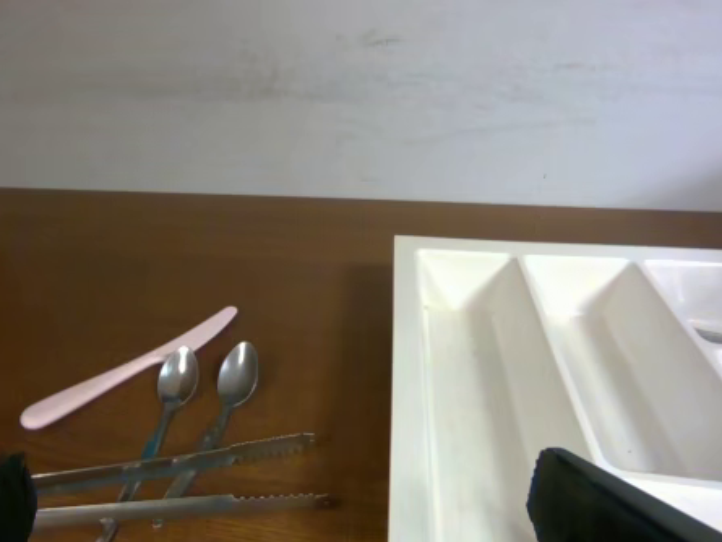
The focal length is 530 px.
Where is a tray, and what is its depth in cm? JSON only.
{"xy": [552, 354], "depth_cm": 30.5}
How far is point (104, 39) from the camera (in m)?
0.569
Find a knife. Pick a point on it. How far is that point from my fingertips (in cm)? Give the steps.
Where the fingertips would meet: pixel (280, 480), depth ≈ 9.5 cm
Knife: pixel (51, 408), depth ≈ 34.6 cm
Ahead = object depth - fingertip depth = 34.6 - 9.5 = 25.1 cm
Right of the fingertips ≈ -15.4 cm
Down from the fingertips ≈ 4.2 cm
Total distance = √(ahead² + right² + down²) = √(25.1² + (-15.4)² + 4.2²) = 29.7 cm
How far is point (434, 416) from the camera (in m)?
0.336
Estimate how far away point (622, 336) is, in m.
0.380
